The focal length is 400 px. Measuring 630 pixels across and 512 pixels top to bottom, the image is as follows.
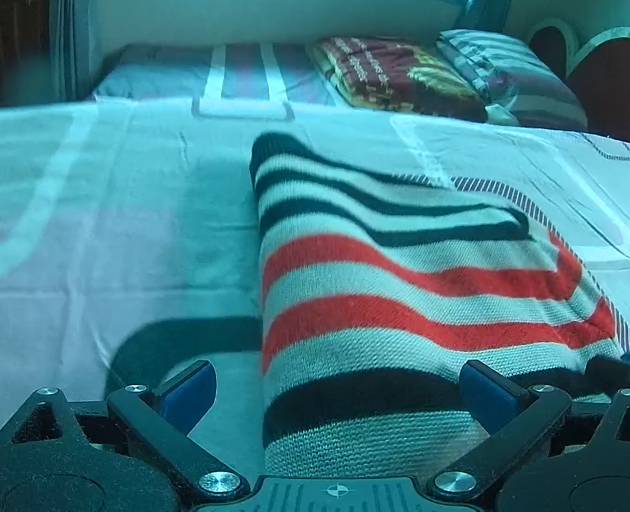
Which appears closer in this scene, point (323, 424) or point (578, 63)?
point (323, 424)

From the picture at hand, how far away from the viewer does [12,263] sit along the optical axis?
0.702ft

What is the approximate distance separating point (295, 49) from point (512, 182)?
1.469 m

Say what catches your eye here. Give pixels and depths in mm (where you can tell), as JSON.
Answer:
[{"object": "scalloped headboard", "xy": [629, 80], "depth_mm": 1137}, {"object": "striped knit garment", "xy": [392, 296]}, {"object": "folded red blanket", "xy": [392, 76], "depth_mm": 1160}, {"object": "striped pillow", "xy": [509, 70], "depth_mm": 1234}, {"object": "bed sheet", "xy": [69, 242], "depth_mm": 237}]

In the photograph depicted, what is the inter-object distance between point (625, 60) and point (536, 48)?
572 millimetres

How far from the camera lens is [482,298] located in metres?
0.198

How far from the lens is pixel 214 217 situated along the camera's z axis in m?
0.277

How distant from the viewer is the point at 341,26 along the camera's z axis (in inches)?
63.15

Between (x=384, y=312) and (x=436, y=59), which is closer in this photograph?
(x=384, y=312)

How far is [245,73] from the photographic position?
128.5 centimetres

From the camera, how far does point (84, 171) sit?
0.291 metres

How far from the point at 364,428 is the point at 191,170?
0.837 ft

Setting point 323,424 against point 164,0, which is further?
point 164,0

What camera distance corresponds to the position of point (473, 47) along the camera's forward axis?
1385 millimetres

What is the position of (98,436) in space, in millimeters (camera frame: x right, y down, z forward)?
(-57, 46, 84)

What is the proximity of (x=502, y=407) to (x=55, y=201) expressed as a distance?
1.040ft

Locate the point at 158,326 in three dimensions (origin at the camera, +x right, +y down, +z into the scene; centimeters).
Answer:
(-8.7, 3.8, 20.6)

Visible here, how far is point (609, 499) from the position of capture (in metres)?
0.044
